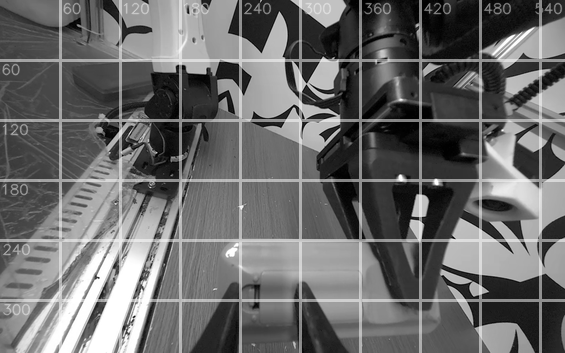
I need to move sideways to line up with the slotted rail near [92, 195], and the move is 23.0 centimetres to the left.
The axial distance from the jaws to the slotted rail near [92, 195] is 16.3 centimetres.
